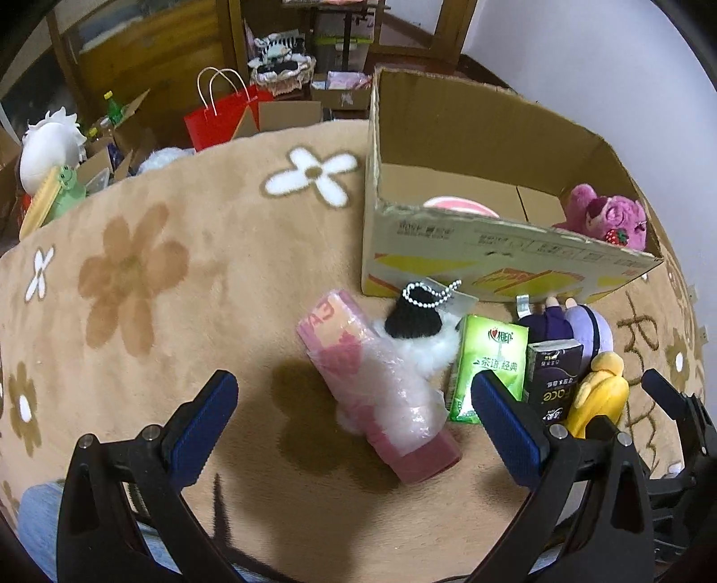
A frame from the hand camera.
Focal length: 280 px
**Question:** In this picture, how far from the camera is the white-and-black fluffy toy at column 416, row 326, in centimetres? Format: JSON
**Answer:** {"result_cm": 16.7}

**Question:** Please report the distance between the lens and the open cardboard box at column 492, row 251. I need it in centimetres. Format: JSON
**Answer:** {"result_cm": 13.0}

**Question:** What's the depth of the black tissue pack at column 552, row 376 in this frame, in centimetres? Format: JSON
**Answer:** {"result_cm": 14.9}

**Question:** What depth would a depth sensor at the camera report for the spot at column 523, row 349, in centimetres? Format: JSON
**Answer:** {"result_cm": 16.5}

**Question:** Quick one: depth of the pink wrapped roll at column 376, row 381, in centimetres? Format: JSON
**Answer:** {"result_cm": 15.4}

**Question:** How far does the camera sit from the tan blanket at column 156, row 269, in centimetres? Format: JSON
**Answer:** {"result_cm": 19.8}

